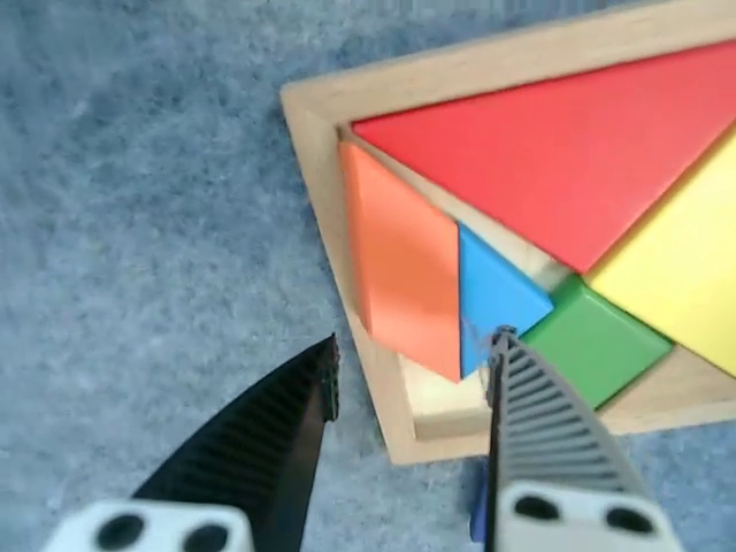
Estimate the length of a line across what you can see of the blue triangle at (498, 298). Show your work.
Physical span ≈ 2.3 cm
Edge pixels: (460, 300), (548, 297)
Apparent span = √((548 - 460)² + (300 - 297)²) = 88 px
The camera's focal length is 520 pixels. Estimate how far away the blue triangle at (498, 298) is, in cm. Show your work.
Distance = focal length · physical span / apparent span = 520 · 2.3 / 88 = 13.6 cm
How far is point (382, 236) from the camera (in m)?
0.124
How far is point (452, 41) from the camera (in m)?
0.113
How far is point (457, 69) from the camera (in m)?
0.108
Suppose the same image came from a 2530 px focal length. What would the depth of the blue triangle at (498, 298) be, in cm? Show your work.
Distance = focal length · physical span / apparent span = 2530 · 2.3 / 88 = 66.1 cm
